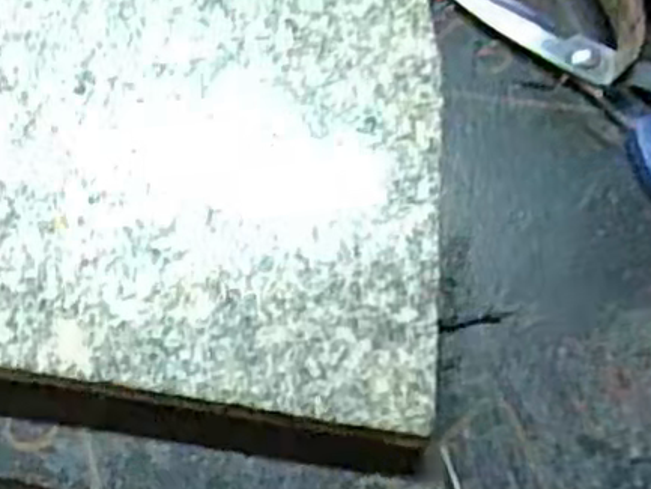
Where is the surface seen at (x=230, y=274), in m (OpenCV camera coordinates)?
(-0.035, 0.011, 0.337)

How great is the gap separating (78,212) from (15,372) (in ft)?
0.213

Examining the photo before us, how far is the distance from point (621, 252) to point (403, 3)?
128 mm

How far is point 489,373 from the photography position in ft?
1.171

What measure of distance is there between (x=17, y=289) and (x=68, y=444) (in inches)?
2.33

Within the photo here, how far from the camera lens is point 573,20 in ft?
1.389

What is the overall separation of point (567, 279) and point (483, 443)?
73 mm

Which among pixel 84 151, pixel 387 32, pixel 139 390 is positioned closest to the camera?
pixel 139 390

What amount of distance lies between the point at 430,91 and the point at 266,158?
0.072m

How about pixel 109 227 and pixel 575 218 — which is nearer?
pixel 109 227

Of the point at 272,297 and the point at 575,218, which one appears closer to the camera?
the point at 272,297

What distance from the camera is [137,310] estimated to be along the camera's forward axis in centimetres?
32.5

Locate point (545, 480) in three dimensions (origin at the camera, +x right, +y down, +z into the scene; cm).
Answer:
(7.1, 8.0, 34.5)

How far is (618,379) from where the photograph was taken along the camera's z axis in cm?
36.5

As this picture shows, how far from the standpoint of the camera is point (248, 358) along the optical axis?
0.326m

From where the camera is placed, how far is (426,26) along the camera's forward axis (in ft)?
1.294

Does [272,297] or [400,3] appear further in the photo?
[400,3]

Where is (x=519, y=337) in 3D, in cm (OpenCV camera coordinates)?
(6.7, 3.4, 36.4)

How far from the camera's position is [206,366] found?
322 millimetres

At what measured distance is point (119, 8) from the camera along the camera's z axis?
1.229 ft

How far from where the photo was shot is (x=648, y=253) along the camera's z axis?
388 millimetres

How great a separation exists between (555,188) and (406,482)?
0.437ft

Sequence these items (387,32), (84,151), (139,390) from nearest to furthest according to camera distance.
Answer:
1. (139,390)
2. (84,151)
3. (387,32)
